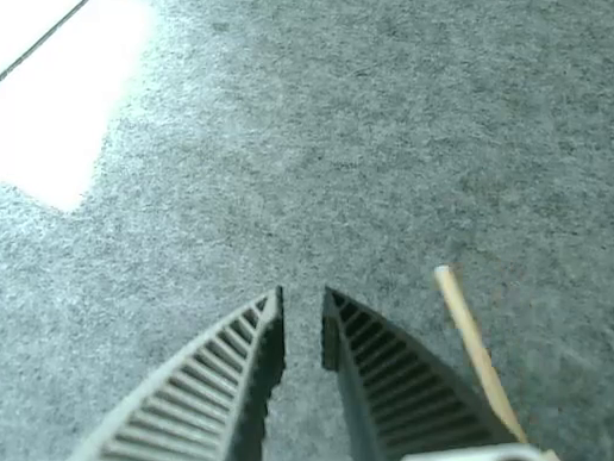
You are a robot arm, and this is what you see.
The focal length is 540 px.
[request] Find which of the point at (288, 330) and the point at (242, 433) lies farther from the camera.
[reply] the point at (288, 330)
[request] What's the distance to the nearby chopstick seen at (467, 329) from the camera position? Roughly is fine.
[reply] ~19 centimeters
[request] Which has the larger depth value, the point at (63, 325) or the point at (607, 114)?
[reply] the point at (607, 114)
[request] Estimate the real-world distance between the nearby chopstick seen at (467, 329) and the point at (63, 325). Roughly is fine.
[reply] ~15 centimeters
